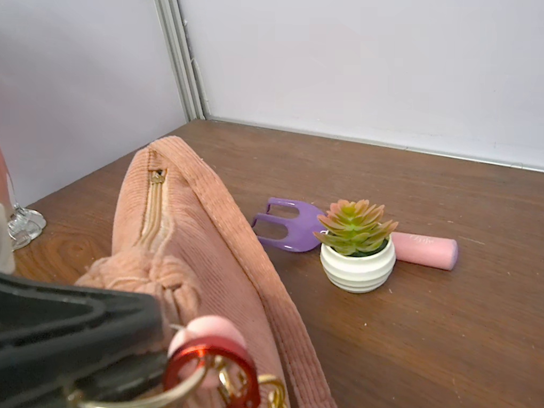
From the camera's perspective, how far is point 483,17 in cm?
43.6

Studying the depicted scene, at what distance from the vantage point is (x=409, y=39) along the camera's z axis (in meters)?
0.500

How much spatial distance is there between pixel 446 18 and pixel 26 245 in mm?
624

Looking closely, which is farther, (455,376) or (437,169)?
(437,169)

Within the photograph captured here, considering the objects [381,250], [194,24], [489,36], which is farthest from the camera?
[194,24]

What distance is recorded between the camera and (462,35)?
17.99 inches

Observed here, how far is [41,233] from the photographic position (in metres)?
0.526

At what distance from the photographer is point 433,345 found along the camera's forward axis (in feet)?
0.881

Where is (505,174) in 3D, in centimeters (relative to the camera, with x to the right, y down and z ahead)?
(28.6, -3.1, 46.1)

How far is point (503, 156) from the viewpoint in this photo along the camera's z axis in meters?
0.478

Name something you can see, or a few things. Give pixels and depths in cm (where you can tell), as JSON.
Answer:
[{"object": "white ribbed pot", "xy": [357, 265], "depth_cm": 30.2}, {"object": "pink cylinder", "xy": [424, 248], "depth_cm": 33.1}, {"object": "metal ring", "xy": [128, 406]}]

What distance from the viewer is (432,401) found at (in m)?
0.234

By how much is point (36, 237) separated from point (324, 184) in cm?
43.2

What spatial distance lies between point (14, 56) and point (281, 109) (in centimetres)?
45.0

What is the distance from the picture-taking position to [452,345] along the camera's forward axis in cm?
26.5

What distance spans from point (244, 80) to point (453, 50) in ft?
1.272

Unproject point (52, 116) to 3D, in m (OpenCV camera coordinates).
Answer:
(-0.387, -0.142, 0.630)

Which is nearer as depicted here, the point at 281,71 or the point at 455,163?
the point at 455,163
